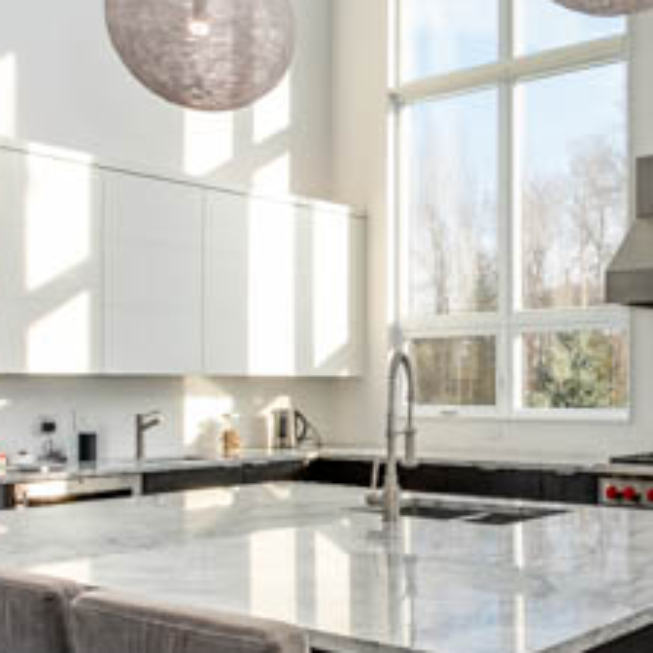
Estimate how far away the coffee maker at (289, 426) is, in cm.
653.1
